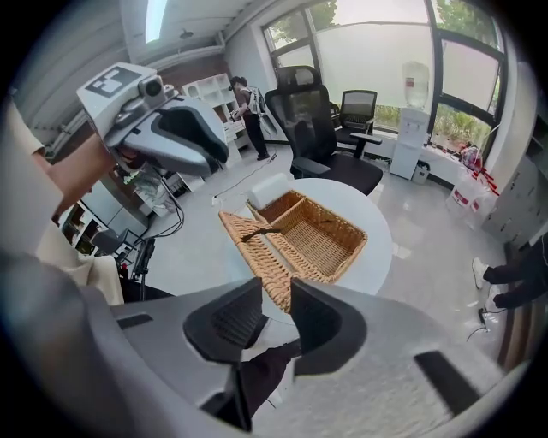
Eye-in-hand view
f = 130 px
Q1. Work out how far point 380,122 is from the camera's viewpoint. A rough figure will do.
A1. roughly 140 centimeters

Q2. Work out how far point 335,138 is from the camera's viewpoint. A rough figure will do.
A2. roughly 92 centimeters

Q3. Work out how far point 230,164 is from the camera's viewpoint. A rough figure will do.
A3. roughly 264 centimeters

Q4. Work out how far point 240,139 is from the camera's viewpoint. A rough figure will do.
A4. roughly 302 centimeters

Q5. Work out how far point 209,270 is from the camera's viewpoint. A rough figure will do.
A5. roughly 118 centimeters

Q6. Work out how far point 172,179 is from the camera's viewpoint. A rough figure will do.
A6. roughly 222 centimeters

